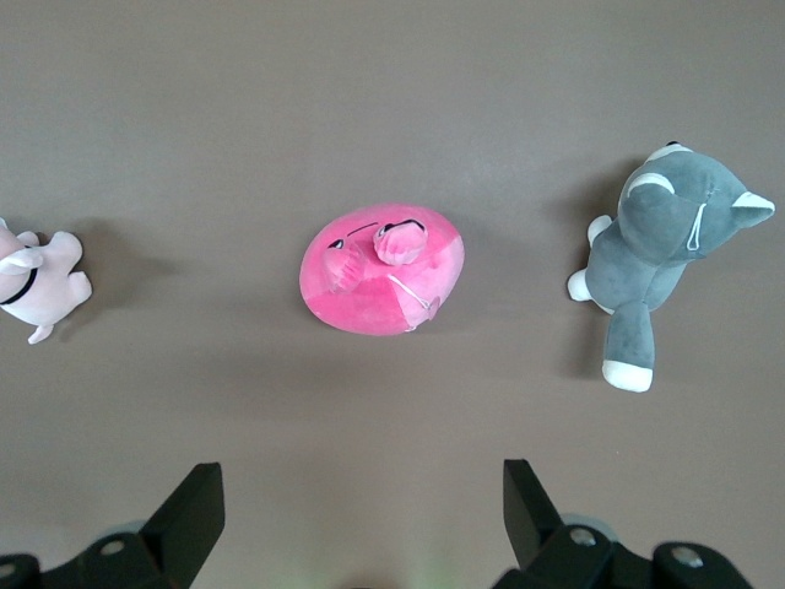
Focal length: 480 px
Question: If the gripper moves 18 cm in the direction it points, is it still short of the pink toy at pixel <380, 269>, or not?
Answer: yes

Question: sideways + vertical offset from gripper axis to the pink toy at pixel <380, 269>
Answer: left: 0.1 cm, up: 5.1 cm

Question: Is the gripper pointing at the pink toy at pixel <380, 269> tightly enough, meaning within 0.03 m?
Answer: no

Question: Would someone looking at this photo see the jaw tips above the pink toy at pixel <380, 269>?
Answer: no

